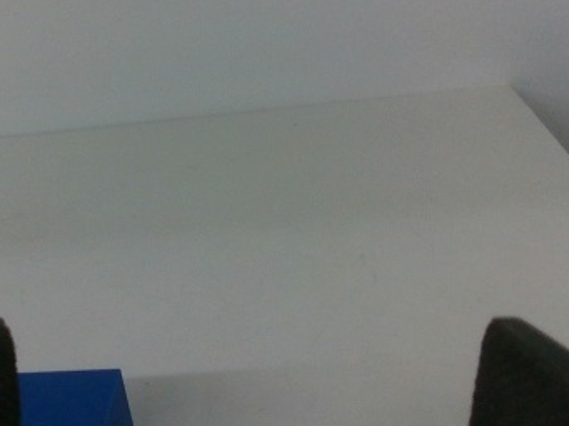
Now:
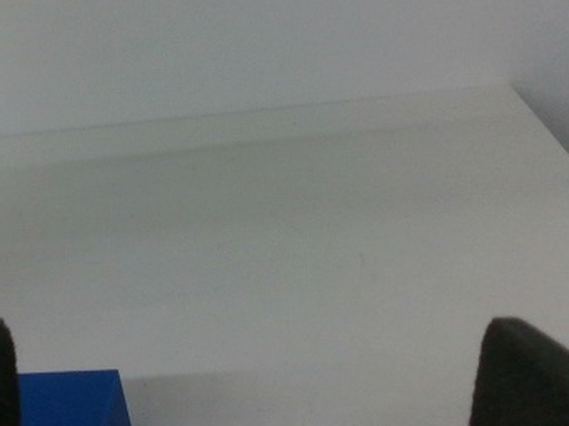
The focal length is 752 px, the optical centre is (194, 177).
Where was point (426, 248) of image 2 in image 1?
[427, 247]
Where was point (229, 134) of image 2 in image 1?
[229, 134]
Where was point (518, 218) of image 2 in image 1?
[518, 217]
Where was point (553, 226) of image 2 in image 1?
[554, 226]
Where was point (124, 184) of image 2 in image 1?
[124, 184]
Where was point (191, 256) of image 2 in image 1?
[191, 256]
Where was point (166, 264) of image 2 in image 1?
[166, 264]
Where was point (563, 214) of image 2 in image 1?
[563, 214]
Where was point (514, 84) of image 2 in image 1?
[514, 84]
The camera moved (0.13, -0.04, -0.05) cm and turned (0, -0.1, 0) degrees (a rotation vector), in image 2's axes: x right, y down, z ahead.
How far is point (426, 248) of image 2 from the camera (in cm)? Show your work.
In image 1: (427, 247)
Lens distortion: small
Without the rotation = (427, 247) rotated by (0, 0.1, 0) degrees = (428, 247)
Parallax in x = 428 - 426 = 2 px, too small to triangulate
Depth: about 44.2 cm
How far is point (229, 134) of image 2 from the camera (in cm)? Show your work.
In image 1: (229, 134)
Lens distortion: small
Without the rotation = (229, 134) rotated by (0, 0.1, 0) degrees = (230, 134)
Parallax in x = 230 - 229 = 1 px, too small to triangulate
Depth: about 61.7 cm
